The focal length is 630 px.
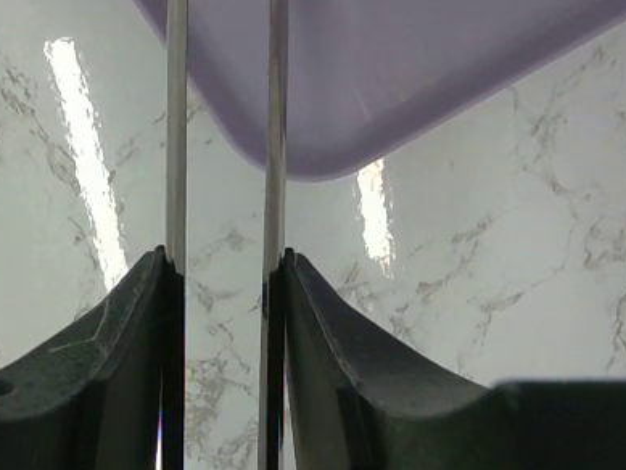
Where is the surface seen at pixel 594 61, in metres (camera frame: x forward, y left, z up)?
(0.224, -0.096, 0.060)

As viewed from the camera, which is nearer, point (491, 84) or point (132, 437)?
point (132, 437)

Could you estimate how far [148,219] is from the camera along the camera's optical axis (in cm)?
24.5

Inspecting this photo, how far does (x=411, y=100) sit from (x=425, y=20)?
0.03m

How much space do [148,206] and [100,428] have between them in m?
0.18

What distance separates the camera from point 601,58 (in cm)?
22.4

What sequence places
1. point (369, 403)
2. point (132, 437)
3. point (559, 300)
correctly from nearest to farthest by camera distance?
1. point (369, 403)
2. point (132, 437)
3. point (559, 300)

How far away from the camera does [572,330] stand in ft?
0.88

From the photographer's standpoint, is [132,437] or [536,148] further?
[536,148]

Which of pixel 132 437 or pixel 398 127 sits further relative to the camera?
pixel 398 127

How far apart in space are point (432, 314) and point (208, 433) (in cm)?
11.3

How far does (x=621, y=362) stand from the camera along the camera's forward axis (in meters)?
0.27

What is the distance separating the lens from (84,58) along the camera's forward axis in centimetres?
21.8

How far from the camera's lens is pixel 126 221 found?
24.4 centimetres

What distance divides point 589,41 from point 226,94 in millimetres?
121

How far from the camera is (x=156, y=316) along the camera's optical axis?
0.11 meters

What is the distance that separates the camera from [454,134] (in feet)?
0.77

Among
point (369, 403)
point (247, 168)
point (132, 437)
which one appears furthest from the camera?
point (247, 168)

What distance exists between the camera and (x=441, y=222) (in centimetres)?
24.7

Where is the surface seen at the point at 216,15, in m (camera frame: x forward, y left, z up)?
(0.210, 0.033, 0.076)

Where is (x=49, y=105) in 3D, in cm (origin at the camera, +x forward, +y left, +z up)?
(22.4, 10.0, 4.9)

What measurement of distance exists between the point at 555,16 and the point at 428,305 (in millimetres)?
116

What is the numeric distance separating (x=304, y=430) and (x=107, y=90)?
16.5cm
